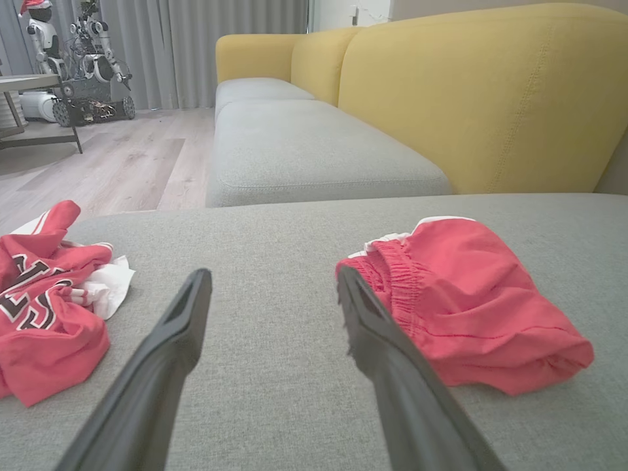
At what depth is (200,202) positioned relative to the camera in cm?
135.8

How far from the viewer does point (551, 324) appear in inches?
9.24

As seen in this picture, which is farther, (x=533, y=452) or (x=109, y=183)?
(x=109, y=183)

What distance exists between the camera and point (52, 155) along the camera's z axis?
6.140ft

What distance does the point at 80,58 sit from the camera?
2.702 meters

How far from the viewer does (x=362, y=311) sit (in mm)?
86

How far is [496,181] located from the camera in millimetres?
764

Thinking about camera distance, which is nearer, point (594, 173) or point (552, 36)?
point (552, 36)

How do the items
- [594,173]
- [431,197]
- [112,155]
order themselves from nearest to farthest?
[431,197] < [594,173] < [112,155]

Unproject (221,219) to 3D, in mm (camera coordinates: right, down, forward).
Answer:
(-135, -24, 453)

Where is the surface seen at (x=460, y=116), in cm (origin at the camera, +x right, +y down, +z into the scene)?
(35.1, -28.7, 82.2)

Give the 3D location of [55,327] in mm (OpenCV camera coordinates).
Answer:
(-199, 71, 216)

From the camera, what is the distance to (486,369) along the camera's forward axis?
230 millimetres

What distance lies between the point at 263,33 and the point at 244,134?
3.073 m

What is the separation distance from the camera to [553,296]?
1.086 feet

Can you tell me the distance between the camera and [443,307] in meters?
0.229

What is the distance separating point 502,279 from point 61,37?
13.596ft

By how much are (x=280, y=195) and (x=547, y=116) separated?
21.88 inches

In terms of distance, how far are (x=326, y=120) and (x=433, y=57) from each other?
1.157 ft

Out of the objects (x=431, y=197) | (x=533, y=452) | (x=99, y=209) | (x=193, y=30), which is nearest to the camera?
(x=533, y=452)

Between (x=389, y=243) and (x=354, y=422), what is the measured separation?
0.485 feet

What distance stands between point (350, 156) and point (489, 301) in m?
0.596

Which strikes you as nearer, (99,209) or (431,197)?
(431,197)
